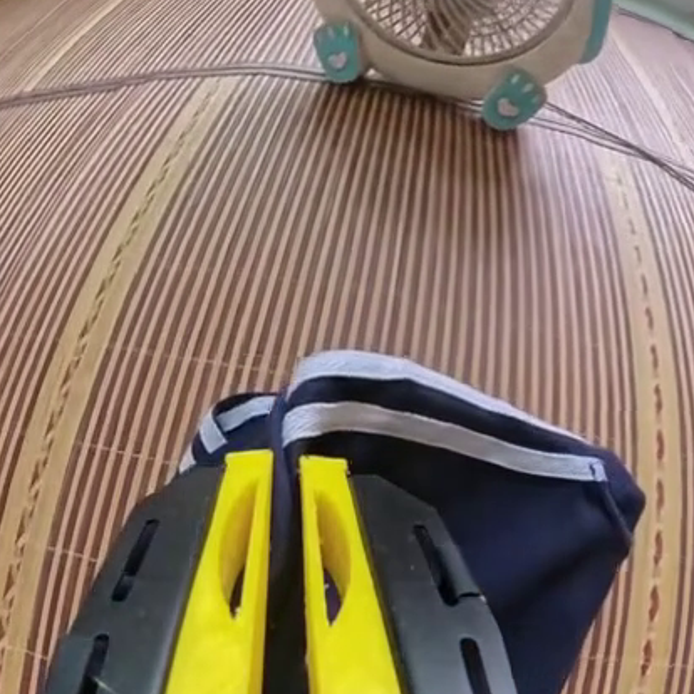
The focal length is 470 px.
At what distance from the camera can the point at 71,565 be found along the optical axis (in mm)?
253

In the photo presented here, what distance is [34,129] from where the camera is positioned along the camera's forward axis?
50.0cm

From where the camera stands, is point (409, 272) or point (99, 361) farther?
point (409, 272)

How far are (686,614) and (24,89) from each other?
0.979 metres

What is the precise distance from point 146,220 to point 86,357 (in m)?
0.140

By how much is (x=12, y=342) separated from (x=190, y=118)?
303mm

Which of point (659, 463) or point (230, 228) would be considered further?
point (230, 228)

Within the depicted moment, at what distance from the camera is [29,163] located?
0.461m

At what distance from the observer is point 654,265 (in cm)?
41.8

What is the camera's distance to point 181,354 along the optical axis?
0.332 m

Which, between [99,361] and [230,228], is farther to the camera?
[230,228]

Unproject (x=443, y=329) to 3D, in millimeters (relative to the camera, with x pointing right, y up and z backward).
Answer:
(73, 15, -360)

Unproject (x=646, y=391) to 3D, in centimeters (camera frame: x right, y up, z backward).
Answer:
(24.6, -2.3, -34.6)

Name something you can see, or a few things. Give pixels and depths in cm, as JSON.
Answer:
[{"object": "woven bamboo mat", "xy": [196, 212], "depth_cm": 40.3}]

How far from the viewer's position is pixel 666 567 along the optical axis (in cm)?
27.6

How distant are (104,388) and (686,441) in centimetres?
45.8

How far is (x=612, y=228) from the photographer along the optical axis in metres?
0.436

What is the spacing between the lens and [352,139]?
467mm
